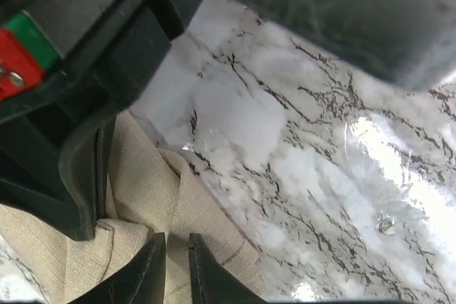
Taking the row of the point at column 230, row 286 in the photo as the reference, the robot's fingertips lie above it.
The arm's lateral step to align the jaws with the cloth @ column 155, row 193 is 10 millimetres to the left.
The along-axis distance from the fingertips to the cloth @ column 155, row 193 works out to 24 millimetres.
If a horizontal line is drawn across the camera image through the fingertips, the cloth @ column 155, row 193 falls above it.
